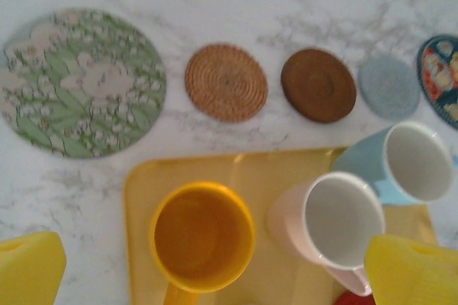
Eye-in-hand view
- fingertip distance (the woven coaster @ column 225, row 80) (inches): 12
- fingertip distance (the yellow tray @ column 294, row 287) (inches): 11
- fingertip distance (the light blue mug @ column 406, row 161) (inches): 13
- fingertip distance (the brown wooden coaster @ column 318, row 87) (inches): 14
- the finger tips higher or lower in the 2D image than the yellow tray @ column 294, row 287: higher
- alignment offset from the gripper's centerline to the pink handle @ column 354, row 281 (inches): right: 5 and down: 6
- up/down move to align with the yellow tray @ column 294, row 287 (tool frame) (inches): down: 9
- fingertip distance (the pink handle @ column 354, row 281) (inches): 9
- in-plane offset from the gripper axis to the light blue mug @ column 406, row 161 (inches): right: 8 and down: 4
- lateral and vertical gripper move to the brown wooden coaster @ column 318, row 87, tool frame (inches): right: 5 and down: 2
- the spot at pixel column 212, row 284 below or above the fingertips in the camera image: below
